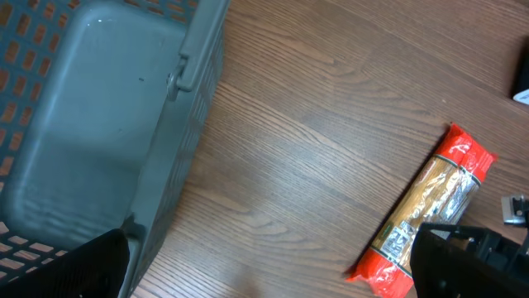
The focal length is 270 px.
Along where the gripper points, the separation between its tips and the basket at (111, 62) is 35.9 cm.
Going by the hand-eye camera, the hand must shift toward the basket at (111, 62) up.
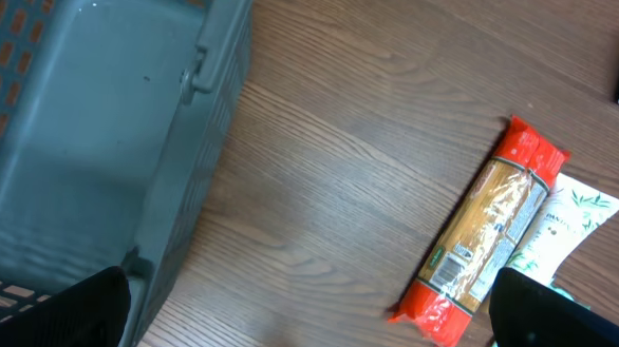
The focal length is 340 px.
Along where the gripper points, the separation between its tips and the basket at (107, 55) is 36.2 cm.
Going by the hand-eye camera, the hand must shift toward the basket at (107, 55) up.
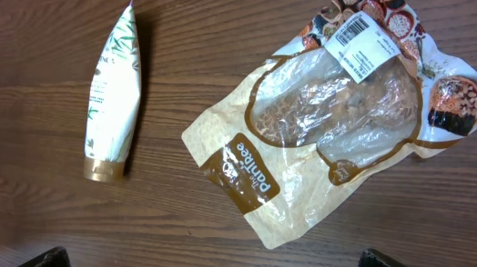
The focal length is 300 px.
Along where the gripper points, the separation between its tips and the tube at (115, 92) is 27.1 cm.
